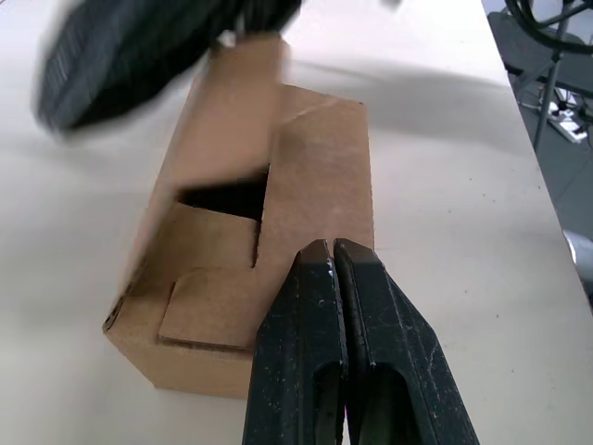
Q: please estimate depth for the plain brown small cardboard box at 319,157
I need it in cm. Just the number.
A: 11.9
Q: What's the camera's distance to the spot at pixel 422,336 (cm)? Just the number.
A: 6.3
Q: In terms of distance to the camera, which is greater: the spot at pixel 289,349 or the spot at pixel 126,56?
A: spot at pixel 126,56
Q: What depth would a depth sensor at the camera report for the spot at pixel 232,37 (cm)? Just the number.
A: 10.9
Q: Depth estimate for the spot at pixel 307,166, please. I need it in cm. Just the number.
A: 11.6
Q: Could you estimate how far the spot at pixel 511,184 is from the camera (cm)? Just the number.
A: 23.4
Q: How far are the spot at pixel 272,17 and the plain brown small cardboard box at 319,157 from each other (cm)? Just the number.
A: 4.9
